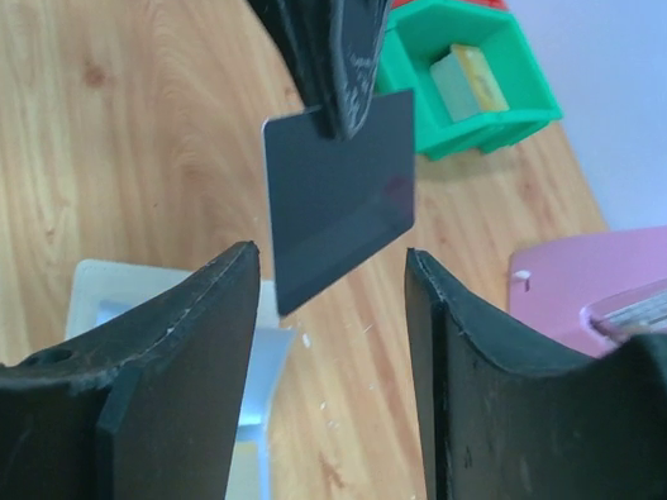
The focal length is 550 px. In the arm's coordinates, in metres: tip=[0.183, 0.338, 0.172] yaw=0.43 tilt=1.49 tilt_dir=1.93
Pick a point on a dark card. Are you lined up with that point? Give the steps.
Dark card: pixel (339, 196)
Where the gripper would land if it went straight down: (314, 268)
Error right in the picture ≈ 0.003 m
Error up in the picture ≈ 0.022 m
Picture right, in the arm's axes = (cos(yaw), sin(yaw)) = (cos(0.43), sin(0.43)) = (0.909, 0.417)
Picture up, in the arm's axes = (-sin(yaw), cos(yaw)) = (-0.417, 0.909)
Move = error right × picture right + error up × picture up = 0.003 × (0.909, 0.417) + 0.022 × (-0.417, 0.909) = (-0.006, 0.021) m
Target = tip + move = (0.183, 0.338) + (-0.006, 0.021) = (0.177, 0.359) m
Distance to move = √((-0.006)² + 0.021²) = 0.022 m
Lined up (within 0.02 m)? 0.022 ≥ 0.02, so no
